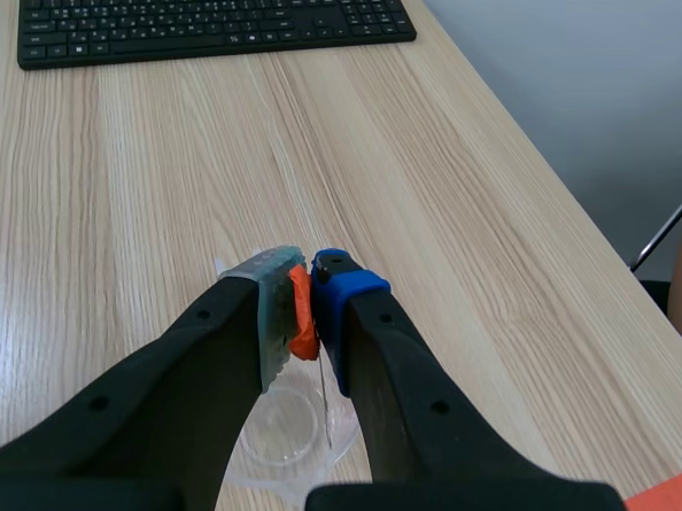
distance from camera to point x=386, y=156?
a. 0.660 meters
b. 0.415 meters
-> b
How long would a straight line from point x=108, y=8 to point x=467, y=18 be?
a. 0.629 meters
b. 0.444 meters
c. 0.891 meters
d. 1.261 meters
-> b
Can you estimate how far point x=187, y=41 is from point x=335, y=210?
a. 0.822 meters
b. 0.459 meters
c. 1.472 meters
d. 0.257 meters
-> d
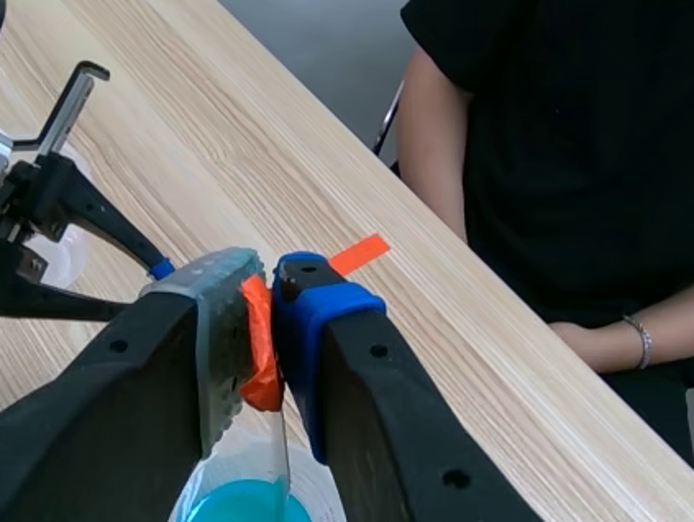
distance from camera to point x=484, y=327?
a. 1.074 meters
b. 0.527 meters
c. 2.189 meters
-> b
How long would a straight line from point x=565, y=504 to point x=632, y=325 be?
a. 0.424 meters
b. 0.296 meters
c. 0.206 meters
-> b
Can you estimate how far point x=484, y=327 is from point x=38, y=197?
a. 0.366 meters
b. 0.224 meters
-> a
